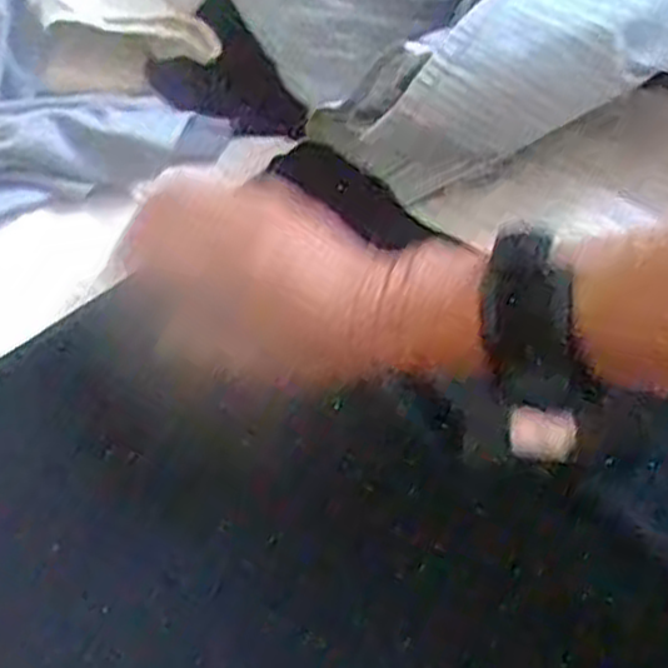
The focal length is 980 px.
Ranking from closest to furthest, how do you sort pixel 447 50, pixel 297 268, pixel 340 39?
pixel 297 268
pixel 447 50
pixel 340 39

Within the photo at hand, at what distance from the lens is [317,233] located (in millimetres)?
437

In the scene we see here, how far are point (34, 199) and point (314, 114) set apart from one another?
16.3 centimetres

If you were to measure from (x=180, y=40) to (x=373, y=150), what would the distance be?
13.8 centimetres

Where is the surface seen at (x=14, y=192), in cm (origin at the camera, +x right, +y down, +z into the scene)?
(-16.4, -7.3, 49.6)

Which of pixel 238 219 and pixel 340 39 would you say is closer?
pixel 238 219

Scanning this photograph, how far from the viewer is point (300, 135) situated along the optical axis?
575mm

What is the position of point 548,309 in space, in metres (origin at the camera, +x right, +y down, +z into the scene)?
(0.084, -0.010, 0.384)

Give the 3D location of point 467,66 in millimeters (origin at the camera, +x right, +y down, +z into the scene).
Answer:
(66, -132, 480)

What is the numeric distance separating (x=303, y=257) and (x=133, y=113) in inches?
6.50

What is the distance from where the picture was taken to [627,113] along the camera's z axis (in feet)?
1.665

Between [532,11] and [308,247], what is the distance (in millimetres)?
179

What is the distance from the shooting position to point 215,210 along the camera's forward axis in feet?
1.423

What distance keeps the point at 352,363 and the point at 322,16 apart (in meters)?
0.239

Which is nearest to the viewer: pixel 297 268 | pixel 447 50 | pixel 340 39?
pixel 297 268

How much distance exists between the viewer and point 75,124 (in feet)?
1.668

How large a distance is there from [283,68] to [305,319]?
0.724 ft

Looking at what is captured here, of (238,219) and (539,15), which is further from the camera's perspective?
(539,15)

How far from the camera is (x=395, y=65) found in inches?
19.80

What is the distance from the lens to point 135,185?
1.713 feet

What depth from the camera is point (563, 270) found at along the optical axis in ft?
1.263

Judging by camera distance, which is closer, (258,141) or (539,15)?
(539,15)

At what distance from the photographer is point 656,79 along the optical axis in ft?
1.718
